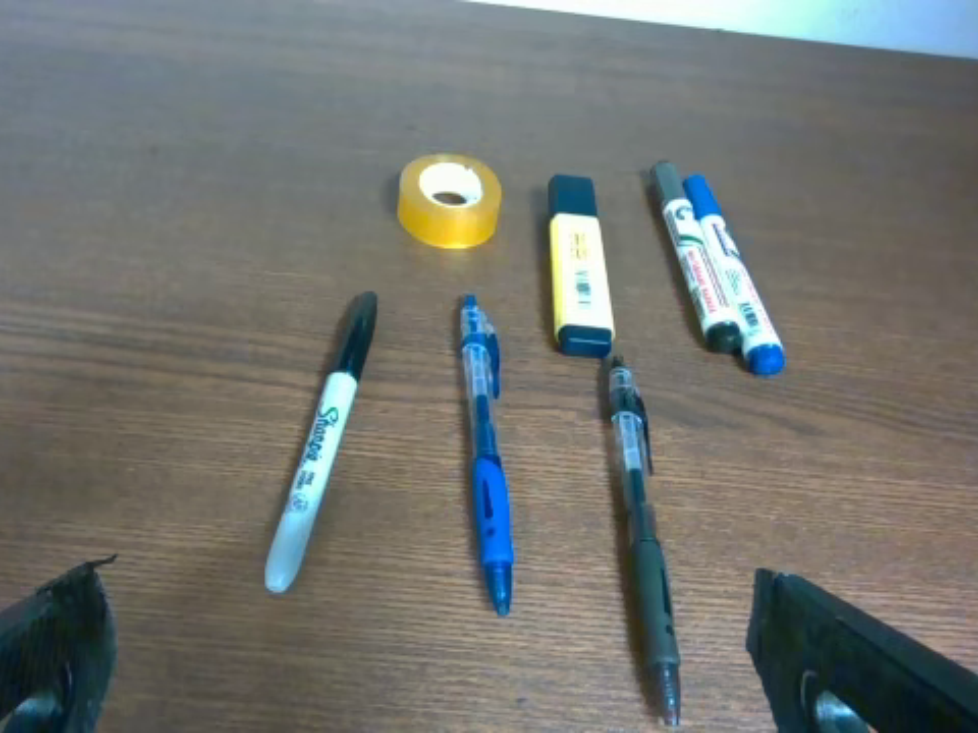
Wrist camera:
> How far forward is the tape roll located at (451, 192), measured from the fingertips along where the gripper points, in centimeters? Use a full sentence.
To be level with the tape roll located at (451, 192), the gripper must still advance 28.3 centimeters.
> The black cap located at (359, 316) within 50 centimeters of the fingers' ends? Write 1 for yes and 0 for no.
1
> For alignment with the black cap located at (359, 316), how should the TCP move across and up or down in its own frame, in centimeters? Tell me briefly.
It's 3.5 centimeters left and 2.9 centimeters down.
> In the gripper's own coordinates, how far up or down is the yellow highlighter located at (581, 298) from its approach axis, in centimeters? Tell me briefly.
The gripper should go 2.6 centimeters down.
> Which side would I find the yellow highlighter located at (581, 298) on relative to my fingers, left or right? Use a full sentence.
The yellow highlighter located at (581, 298) lies to the gripper's right.
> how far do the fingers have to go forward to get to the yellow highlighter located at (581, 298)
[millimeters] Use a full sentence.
In the pointing direction, the distance still to close between the jaws and the yellow highlighter located at (581, 298) is 213 millimeters.
